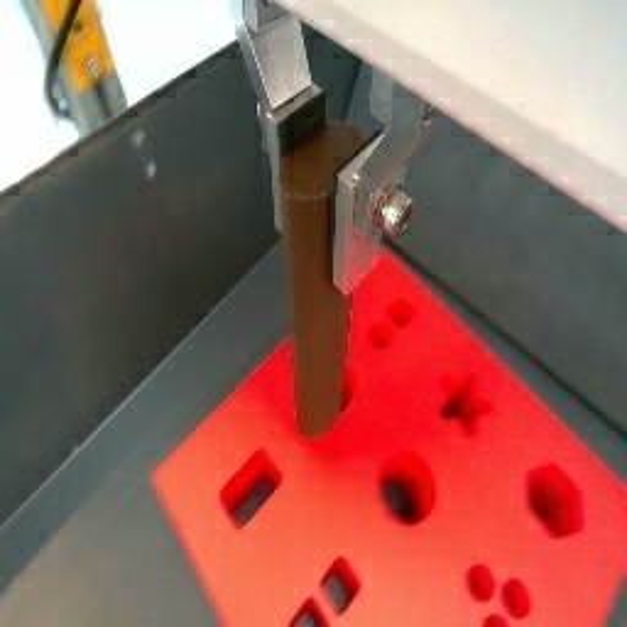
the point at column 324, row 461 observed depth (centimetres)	25.5
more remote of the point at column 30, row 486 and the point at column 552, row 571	point at column 30, row 486
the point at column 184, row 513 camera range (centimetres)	23.9
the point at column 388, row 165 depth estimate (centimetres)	11.1
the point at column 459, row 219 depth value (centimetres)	36.8
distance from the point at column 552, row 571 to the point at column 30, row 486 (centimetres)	36.1
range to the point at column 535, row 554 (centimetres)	22.9
